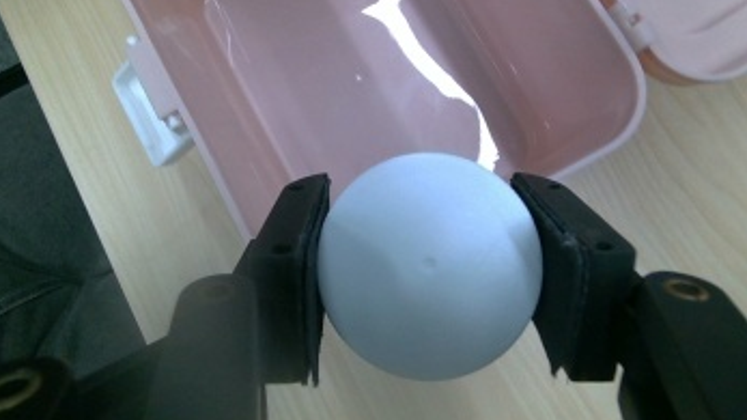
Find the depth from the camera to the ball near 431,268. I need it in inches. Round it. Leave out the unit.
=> 3
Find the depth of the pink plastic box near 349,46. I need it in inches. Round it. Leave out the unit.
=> 12
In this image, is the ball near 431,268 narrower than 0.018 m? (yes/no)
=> no
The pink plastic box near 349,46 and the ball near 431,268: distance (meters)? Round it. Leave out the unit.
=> 0.25
